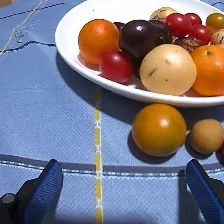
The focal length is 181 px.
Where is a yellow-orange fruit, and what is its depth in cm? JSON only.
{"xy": [159, 129], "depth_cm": 11.0}
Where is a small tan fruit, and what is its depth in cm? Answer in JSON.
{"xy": [206, 136], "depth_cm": 11.8}
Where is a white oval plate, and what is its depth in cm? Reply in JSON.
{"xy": [114, 6], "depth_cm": 24.9}
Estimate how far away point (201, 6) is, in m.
0.24
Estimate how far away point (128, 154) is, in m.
0.13
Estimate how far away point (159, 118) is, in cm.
11.2
